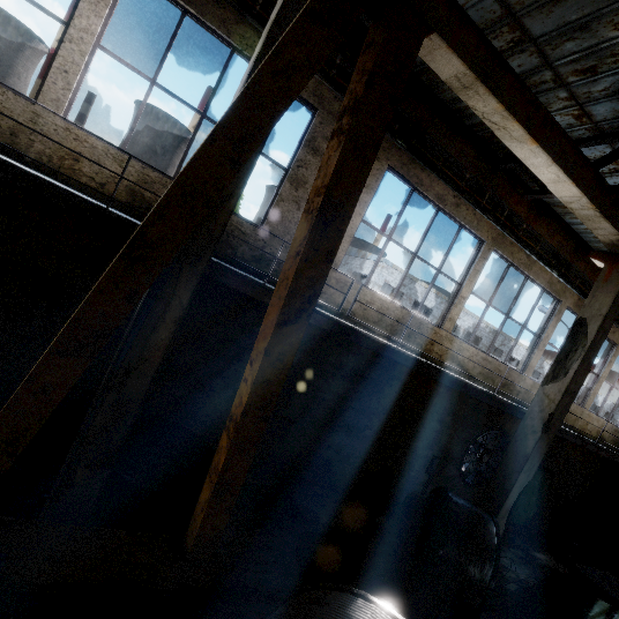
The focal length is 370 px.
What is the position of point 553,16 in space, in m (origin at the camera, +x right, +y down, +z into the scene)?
(3.65, -4.40, 5.81)

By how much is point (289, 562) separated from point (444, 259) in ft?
25.1

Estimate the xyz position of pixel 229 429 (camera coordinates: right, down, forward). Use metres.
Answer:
(-0.88, 1.30, 3.96)

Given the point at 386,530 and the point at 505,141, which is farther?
the point at 386,530

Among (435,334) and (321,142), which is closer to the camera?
(321,142)

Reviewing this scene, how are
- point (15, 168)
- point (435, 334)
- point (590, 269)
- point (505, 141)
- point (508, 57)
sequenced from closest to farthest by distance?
point (15, 168) → point (505, 141) → point (508, 57) → point (435, 334) → point (590, 269)

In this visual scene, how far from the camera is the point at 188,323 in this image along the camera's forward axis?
725cm

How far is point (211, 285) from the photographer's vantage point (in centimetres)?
728

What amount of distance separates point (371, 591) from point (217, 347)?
208 inches

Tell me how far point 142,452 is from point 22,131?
17.4ft

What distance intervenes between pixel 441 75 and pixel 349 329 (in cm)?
389

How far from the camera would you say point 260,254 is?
7.56 metres

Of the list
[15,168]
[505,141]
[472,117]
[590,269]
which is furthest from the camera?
[590,269]

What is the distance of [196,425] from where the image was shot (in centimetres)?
782

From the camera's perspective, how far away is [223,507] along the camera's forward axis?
418cm

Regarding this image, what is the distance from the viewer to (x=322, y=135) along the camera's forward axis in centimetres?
755

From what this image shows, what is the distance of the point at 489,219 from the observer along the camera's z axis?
32.6ft

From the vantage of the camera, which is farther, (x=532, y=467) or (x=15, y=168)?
(x=532, y=467)

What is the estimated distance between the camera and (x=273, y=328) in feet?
11.4

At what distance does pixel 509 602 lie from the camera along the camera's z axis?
799 cm

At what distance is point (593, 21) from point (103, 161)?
7766 mm

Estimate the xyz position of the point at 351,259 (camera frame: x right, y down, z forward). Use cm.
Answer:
(457, -558, 4134)

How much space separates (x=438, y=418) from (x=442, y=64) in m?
8.95
